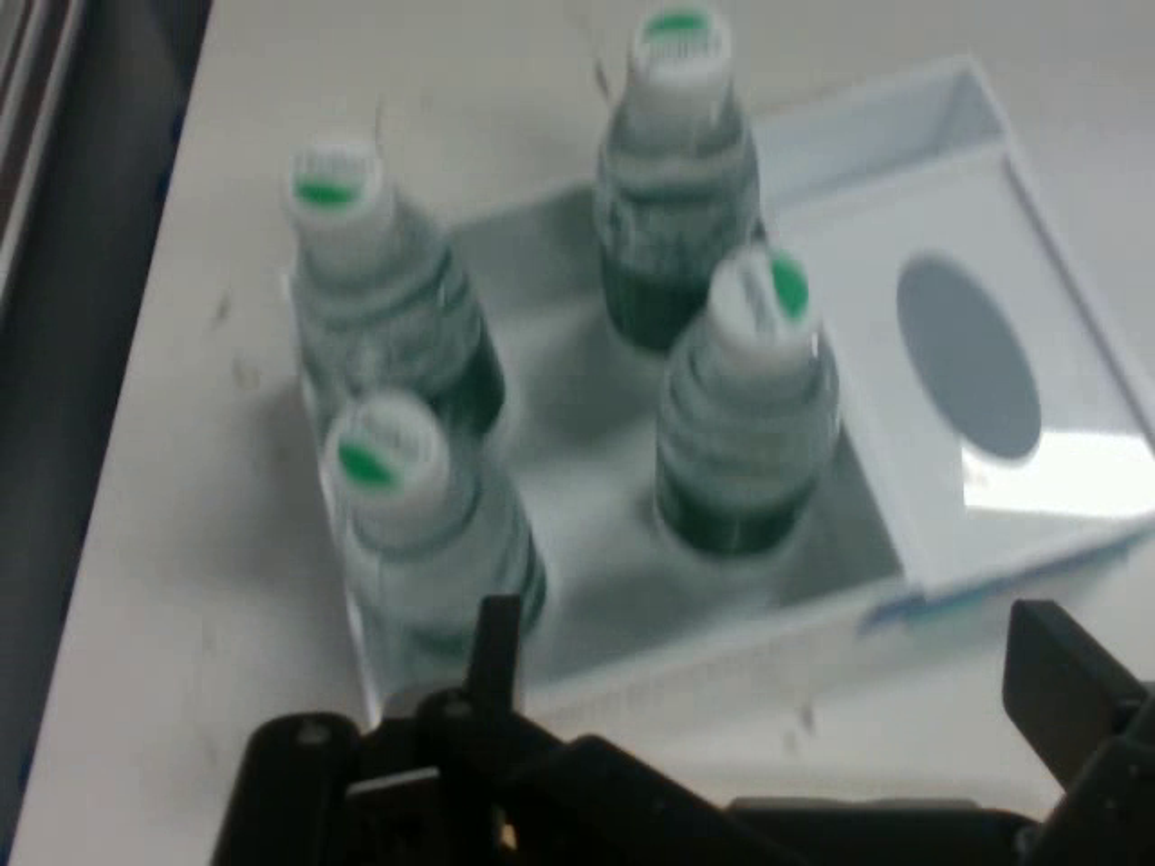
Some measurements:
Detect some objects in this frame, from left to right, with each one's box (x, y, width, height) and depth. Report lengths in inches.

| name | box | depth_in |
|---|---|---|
| clear plastic water bottle | [285, 137, 219, 305] | 14.1 |
| clear plastic water bottle | [323, 392, 222, 274] | 12.1 |
| white box | [457, 58, 698, 674] | 15.7 |
| clear plastic water bottle | [596, 5, 164, 345] | 14.4 |
| clear plastic water bottle | [657, 244, 184, 310] | 12.8 |

